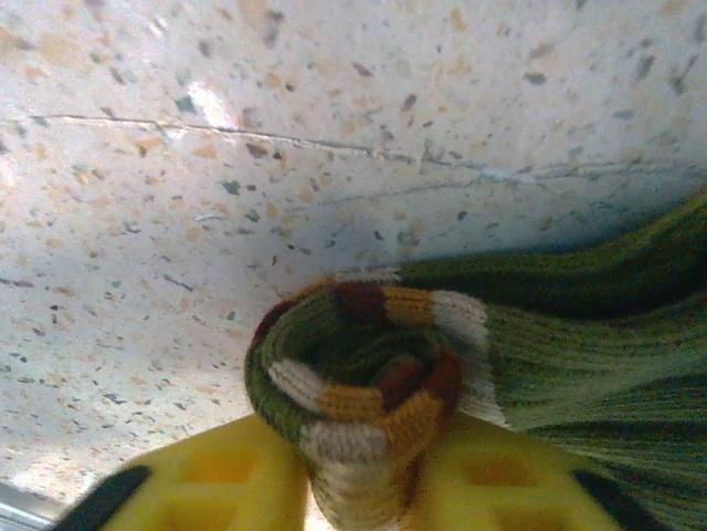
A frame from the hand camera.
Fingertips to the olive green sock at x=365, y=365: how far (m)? 0.018 meters
